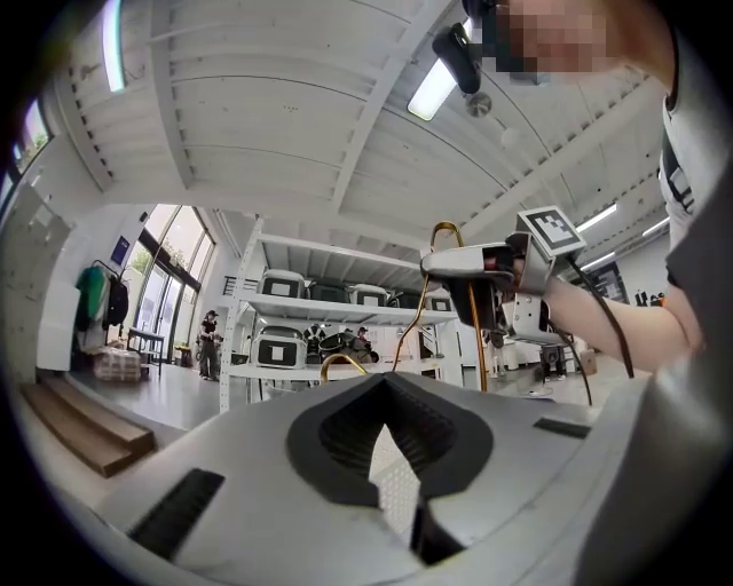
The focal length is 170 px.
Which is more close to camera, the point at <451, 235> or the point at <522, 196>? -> point at <522, 196>
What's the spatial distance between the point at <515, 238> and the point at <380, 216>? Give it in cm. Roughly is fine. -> 226
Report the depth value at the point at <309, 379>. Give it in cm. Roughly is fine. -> 83
